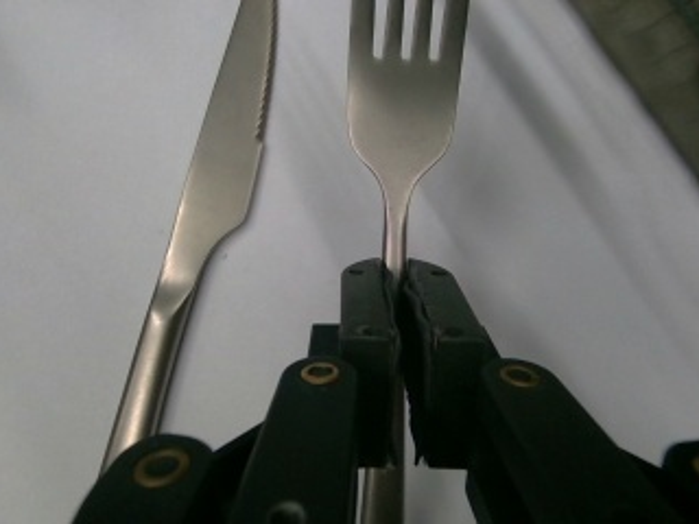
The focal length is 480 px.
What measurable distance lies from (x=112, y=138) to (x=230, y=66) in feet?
0.147

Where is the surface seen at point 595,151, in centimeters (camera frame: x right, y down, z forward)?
(7.4, -3.3, 14.3)

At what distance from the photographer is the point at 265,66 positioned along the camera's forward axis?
0.149 metres

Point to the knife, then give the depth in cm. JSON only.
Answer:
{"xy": [210, 197], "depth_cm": 14.6}

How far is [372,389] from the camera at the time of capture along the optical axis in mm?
73

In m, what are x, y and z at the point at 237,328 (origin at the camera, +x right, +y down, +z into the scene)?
(-0.033, 0.020, 0.141)

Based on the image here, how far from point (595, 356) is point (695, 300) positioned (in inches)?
1.31

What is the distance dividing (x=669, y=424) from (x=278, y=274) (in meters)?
0.118

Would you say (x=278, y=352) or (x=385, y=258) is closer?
(x=385, y=258)

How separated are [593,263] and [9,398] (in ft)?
0.585

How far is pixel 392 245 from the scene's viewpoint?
0.331 ft

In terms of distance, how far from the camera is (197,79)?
15.3 centimetres

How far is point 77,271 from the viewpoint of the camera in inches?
5.76

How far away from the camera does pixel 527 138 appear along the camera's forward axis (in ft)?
0.474

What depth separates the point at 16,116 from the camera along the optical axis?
0.510ft

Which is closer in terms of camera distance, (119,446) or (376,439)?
(376,439)

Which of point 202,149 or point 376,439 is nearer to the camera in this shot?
point 376,439

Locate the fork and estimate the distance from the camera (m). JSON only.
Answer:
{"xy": [405, 99], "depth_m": 0.100}

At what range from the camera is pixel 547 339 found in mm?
136
